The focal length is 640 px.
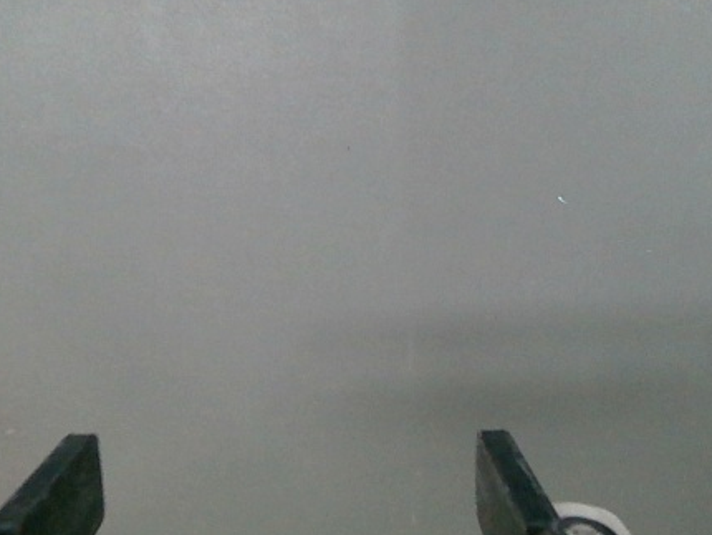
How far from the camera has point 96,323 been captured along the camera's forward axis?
1.890 feet

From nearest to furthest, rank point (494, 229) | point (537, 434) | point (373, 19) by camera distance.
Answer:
1. point (373, 19)
2. point (494, 229)
3. point (537, 434)

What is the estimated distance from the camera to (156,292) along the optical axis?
57.2 centimetres

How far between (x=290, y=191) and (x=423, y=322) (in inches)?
6.56

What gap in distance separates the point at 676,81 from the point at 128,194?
48.5 cm

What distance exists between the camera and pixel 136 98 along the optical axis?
53.8cm

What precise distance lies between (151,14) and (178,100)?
7.5 cm

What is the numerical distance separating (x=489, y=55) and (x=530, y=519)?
0.485 meters

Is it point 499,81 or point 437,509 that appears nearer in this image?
point 499,81

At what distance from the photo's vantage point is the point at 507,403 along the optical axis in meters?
0.601

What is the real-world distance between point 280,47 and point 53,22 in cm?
19.5

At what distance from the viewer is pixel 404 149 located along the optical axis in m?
0.554

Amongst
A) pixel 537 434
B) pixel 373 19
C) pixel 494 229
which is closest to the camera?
pixel 373 19

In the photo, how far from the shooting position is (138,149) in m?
0.547

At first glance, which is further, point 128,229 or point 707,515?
point 707,515

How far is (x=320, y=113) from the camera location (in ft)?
1.790

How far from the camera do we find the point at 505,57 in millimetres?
541

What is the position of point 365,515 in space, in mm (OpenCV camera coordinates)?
(8, 234, 620)

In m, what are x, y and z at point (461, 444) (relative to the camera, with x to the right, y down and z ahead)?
(0.097, 0.163, 0.608)

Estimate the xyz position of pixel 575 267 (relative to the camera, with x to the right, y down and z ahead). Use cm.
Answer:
(19.5, -0.1, 57.9)

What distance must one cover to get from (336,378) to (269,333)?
7.4cm

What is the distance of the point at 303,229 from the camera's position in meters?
0.565
